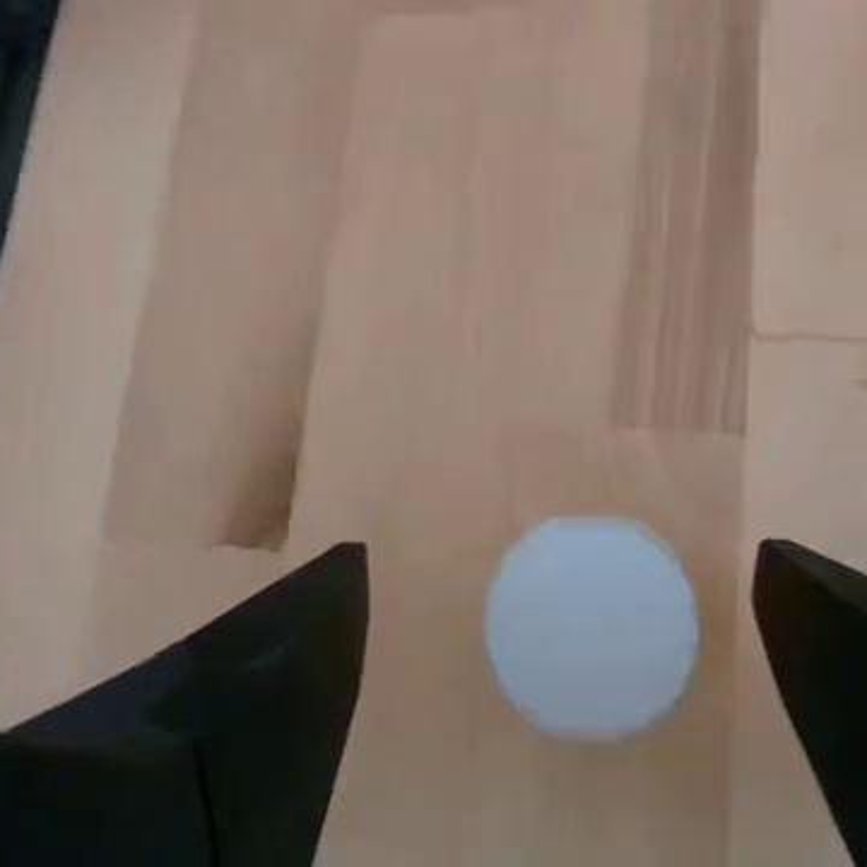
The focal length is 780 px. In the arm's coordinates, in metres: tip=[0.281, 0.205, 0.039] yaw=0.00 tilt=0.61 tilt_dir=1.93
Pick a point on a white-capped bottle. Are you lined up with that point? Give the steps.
White-capped bottle: pixel (591, 624)
Going straight down, the gripper lands at: (559, 569)
Error right in the image: about 0.006 m
Error up in the image: about -0.007 m
Image right, in the arm's axes = (cos(yaw), sin(yaw)) = (cos(0.00), sin(0.00)) = (1.000, 0.000)
Image up, in the arm's axes = (-sin(yaw), cos(yaw)) = (0.000, 1.000)
Move = error right * image right + error up * image up = 0.006 * (1.000, 0.000) + (-0.007) * (0.000, 1.000) = (0.006, -0.007) m
Goal = tip + move = (0.281, 0.205) + (0.006, -0.007) = (0.287, 0.198) m
Distance to move = sqrt(0.006^2 + (-0.007)^2) = 0.009 m
Lined up (within 0.02 m)? 0.009 < 0.02, so yes
